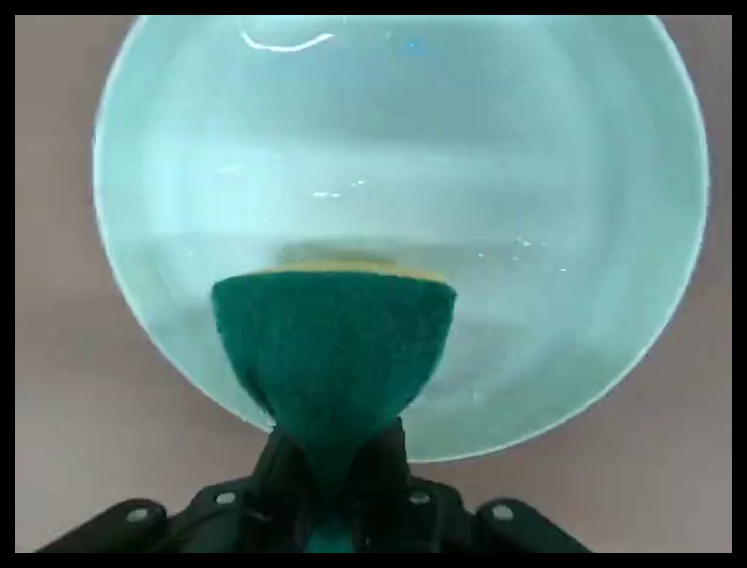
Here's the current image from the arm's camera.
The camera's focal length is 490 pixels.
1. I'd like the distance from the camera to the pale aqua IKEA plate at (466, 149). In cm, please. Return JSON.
{"estimate_cm": 15.0}
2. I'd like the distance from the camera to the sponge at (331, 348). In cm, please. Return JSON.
{"estimate_cm": 12.6}
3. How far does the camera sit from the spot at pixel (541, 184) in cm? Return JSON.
{"estimate_cm": 15.3}
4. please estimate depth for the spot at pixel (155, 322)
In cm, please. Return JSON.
{"estimate_cm": 17.3}
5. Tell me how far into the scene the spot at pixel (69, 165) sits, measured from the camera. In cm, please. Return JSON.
{"estimate_cm": 16.8}
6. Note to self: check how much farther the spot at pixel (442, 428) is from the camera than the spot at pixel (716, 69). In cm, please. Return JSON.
{"estimate_cm": 6.1}
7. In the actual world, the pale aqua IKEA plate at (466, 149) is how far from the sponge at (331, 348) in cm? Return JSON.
{"estimate_cm": 7.5}
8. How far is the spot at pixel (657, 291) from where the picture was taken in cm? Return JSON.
{"estimate_cm": 15.2}
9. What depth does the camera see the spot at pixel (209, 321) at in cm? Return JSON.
{"estimate_cm": 18.4}
